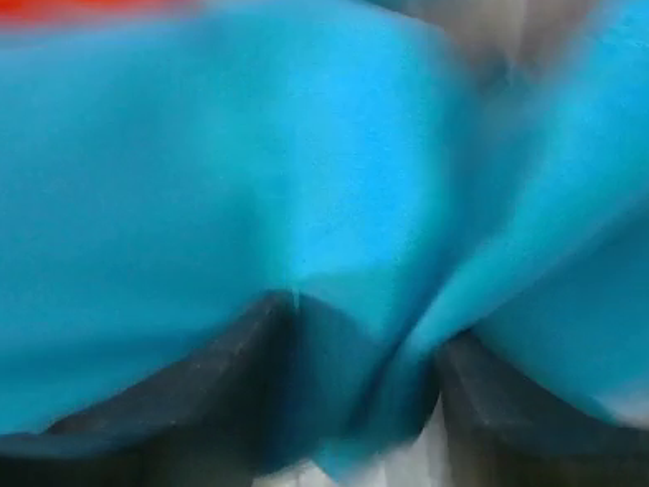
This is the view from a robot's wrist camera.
camera-nearest of the spot at pixel (x=126, y=334) and the spot at pixel (x=331, y=400)	the spot at pixel (x=331, y=400)
the spot at pixel (x=364, y=55)/the spot at pixel (x=469, y=38) farther from lens	the spot at pixel (x=469, y=38)
depth excess of the spot at pixel (x=595, y=9) over the spot at pixel (x=345, y=119)	90 mm
depth to the spot at pixel (x=55, y=354)	149 mm
